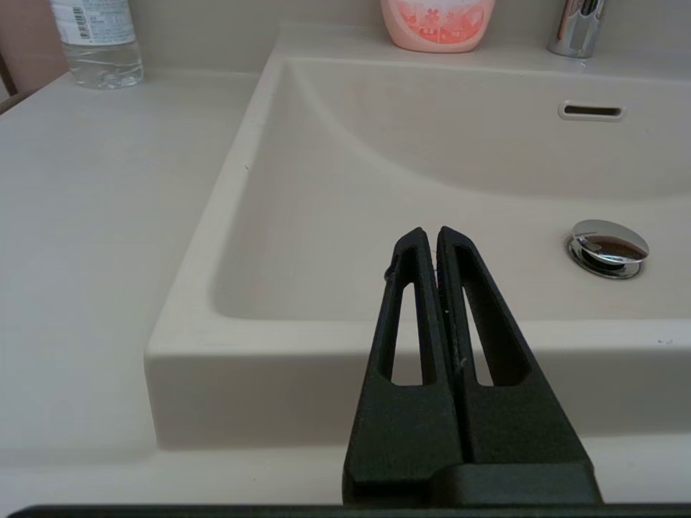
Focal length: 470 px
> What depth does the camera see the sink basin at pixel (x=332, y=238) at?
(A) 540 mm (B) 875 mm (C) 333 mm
(C) 333 mm
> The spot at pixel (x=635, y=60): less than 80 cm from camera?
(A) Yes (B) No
(A) Yes
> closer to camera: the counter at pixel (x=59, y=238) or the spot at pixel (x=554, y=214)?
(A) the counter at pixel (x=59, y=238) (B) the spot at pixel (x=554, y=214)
(A) the counter at pixel (x=59, y=238)
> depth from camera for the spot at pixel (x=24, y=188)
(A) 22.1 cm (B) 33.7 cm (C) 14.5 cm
(B) 33.7 cm
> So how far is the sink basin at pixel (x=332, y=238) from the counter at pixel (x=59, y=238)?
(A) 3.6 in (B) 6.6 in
(B) 6.6 in
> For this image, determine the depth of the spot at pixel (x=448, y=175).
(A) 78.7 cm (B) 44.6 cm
(B) 44.6 cm
